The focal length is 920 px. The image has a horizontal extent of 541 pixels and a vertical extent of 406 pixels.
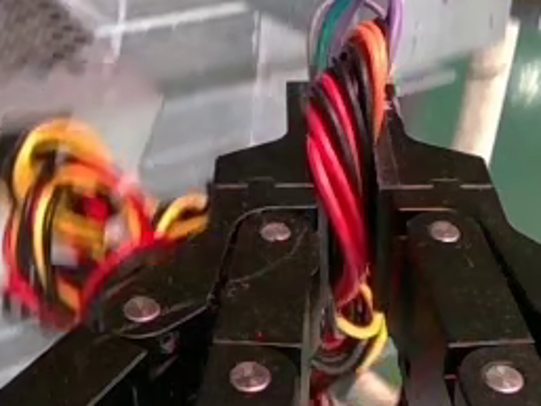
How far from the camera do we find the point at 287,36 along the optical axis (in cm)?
54.1

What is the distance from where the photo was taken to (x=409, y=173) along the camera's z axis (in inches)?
5.36

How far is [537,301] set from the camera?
0.11 meters

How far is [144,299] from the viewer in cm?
10.9

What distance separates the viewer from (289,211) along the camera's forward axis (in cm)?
12.7

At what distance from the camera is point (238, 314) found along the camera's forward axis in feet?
0.34

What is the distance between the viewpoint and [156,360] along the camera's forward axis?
0.336ft

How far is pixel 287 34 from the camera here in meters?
0.54
